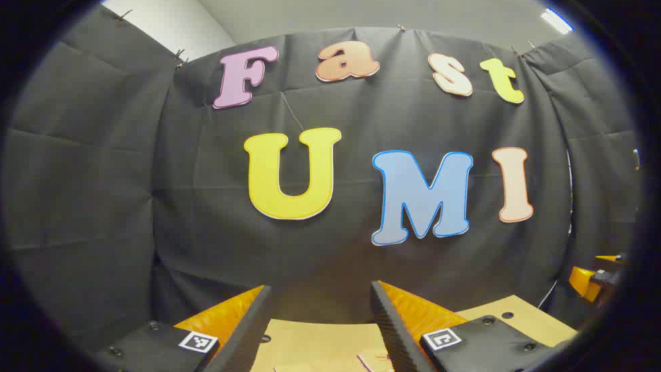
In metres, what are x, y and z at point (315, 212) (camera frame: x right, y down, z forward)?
(-0.050, 0.103, 0.723)

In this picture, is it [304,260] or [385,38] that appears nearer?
[304,260]

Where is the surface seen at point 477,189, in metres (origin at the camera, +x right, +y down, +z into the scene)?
(0.565, 0.011, 0.688)

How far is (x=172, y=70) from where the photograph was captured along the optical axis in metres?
0.987

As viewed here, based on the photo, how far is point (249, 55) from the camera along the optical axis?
3.162 ft

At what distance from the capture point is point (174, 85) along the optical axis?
97.3 cm

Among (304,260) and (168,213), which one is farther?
(168,213)

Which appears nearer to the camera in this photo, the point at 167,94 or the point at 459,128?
the point at 459,128

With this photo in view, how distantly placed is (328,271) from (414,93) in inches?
33.82

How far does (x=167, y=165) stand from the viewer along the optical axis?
2.760 ft

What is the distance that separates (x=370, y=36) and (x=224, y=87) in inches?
33.83

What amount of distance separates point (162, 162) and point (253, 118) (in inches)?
21.78

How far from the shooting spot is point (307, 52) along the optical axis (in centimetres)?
91.9

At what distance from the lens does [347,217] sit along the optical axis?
2.323 ft

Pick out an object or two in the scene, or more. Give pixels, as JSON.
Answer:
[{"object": "light wooden desk", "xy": [515, 316]}]

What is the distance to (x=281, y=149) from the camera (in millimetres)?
803

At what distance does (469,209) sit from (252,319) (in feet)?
2.685

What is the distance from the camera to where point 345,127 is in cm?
79.1
